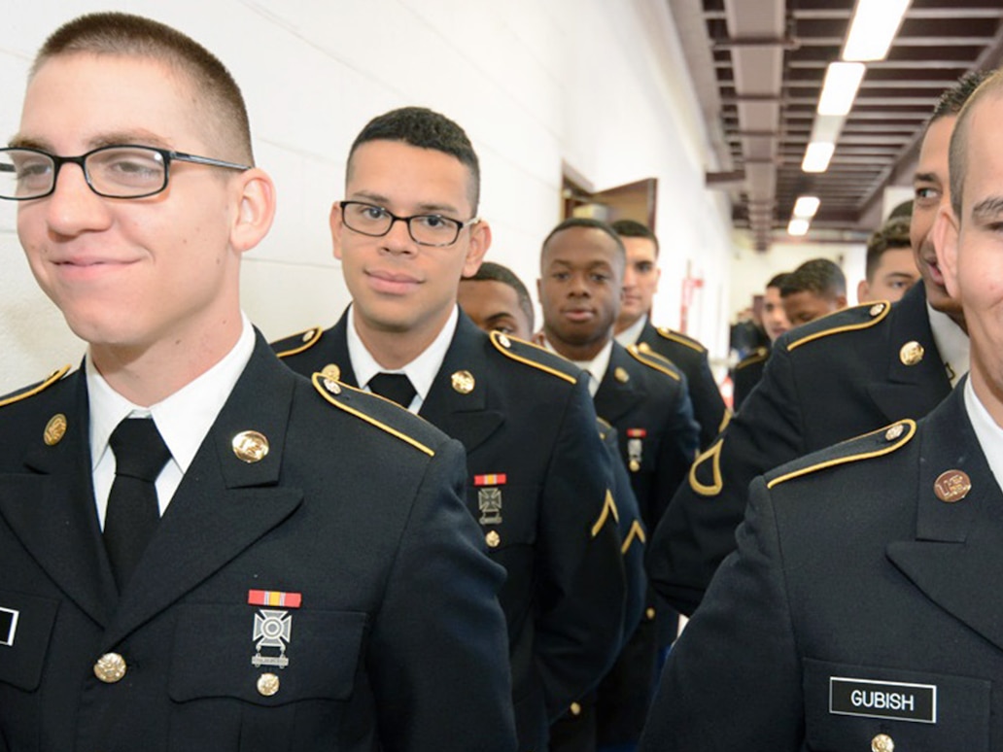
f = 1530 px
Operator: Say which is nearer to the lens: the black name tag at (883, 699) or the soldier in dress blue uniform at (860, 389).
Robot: the black name tag
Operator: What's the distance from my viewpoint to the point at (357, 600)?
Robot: 111 centimeters
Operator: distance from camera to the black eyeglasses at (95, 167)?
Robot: 106 centimeters
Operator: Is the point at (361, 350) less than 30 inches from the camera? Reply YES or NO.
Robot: NO
